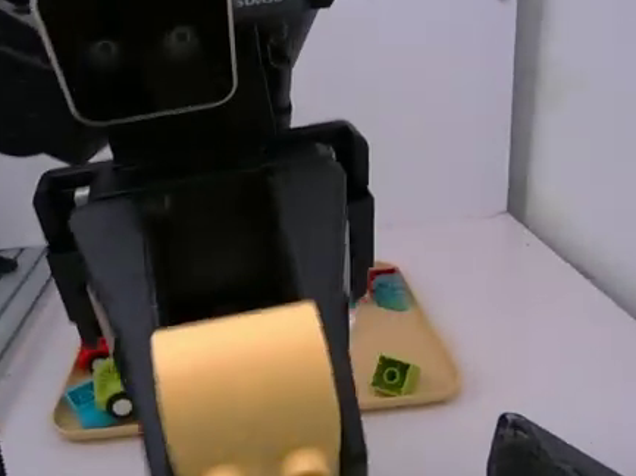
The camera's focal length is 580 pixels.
the block at pixel x=248, y=394 in-plane TCP correction: right by 1 mm, up by 2 mm
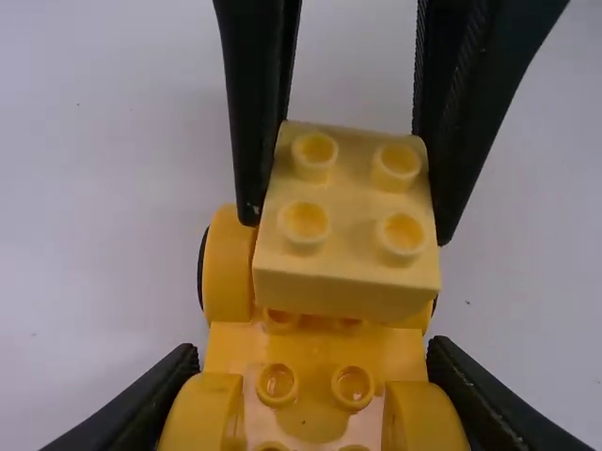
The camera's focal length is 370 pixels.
the pale yellow block at pixel x=348, y=255 in-plane TCP correction: right by 7 mm, up by 39 mm
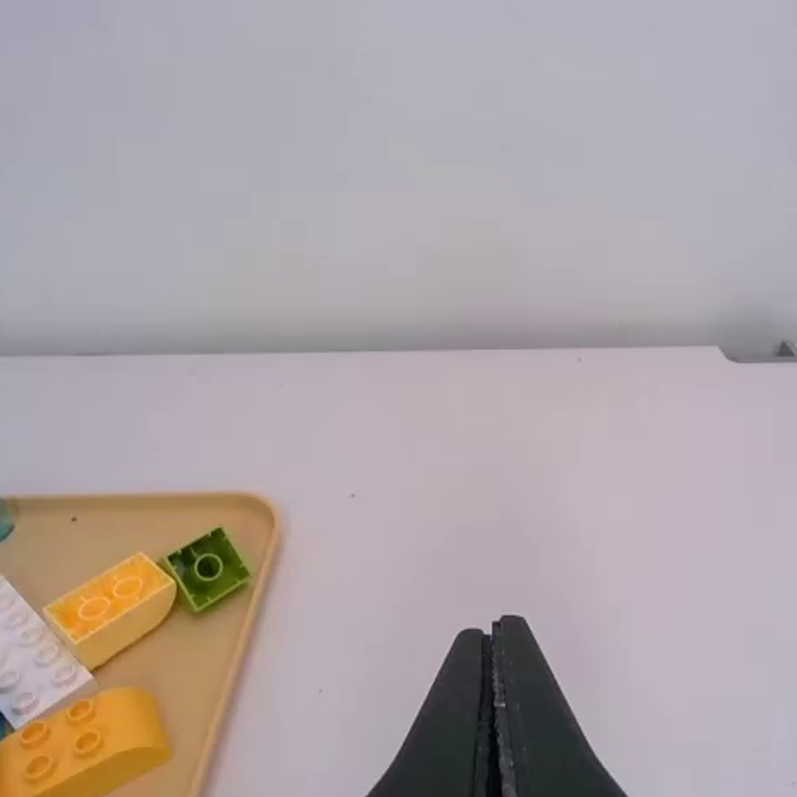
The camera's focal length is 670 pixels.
the curved yellow block at pixel x=77, y=756 in-plane TCP correction: left by 152 mm, down by 149 mm
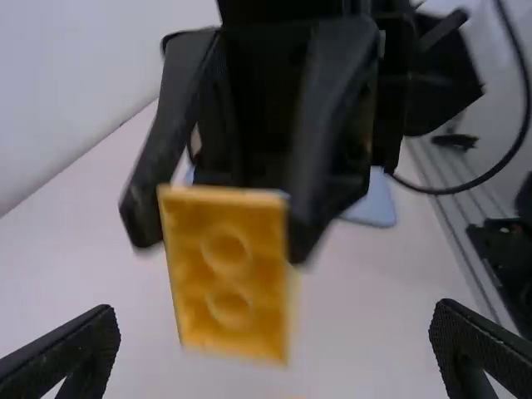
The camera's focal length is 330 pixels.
the yellow block at pixel x=196, y=278 in-plane TCP correction: left by 19 mm, up by 23 mm
